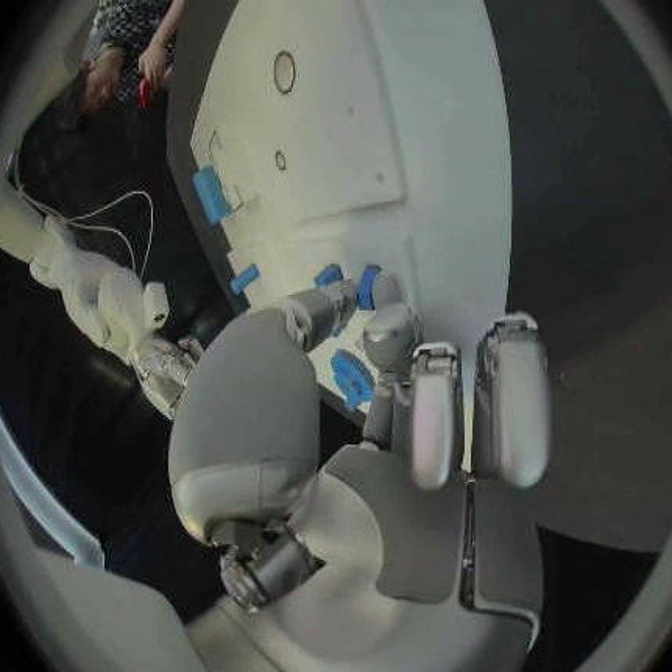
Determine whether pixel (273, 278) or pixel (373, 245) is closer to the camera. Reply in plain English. Pixel (373, 245) is nearer the lens.
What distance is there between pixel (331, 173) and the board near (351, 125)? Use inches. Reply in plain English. Around 1.1 inches, point to point.
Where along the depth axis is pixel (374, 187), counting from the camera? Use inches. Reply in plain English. Somewhere near 3.8 inches.
